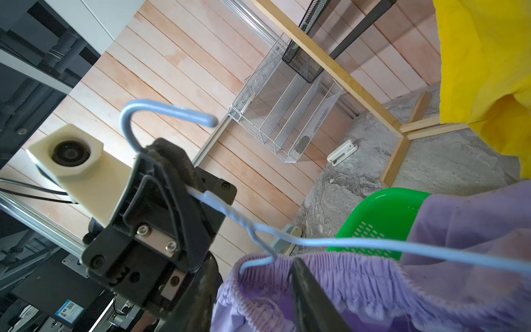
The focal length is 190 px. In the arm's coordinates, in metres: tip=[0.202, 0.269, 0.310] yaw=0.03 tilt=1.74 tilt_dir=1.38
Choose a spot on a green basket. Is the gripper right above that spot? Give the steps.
Green basket: at (382, 218)
Spot straight below the gripper: below the picture
Gap right in the picture ~ 0.072 m
Gap up in the picture ~ 0.220 m
Picture right, in the arm's axes = (cos(yaw), sin(yaw)) = (cos(0.03), sin(0.03)) = (1.000, 0.030)
Picture up, in the arm's axes = (-sin(yaw), cos(yaw)) = (-0.030, 1.000)
Move = gap right * picture right + gap up * picture up = 0.072 * (1.000, 0.030) + 0.220 * (-0.030, 1.000) = (0.065, 0.222) m
Goal = tip + move = (0.202, 0.269) + (0.065, 0.222) = (0.267, 0.491) m
Distance to move = sqrt(0.065**2 + 0.222**2) = 0.231 m
Lined up (within 0.02 m)? 0.231 >= 0.02, so no
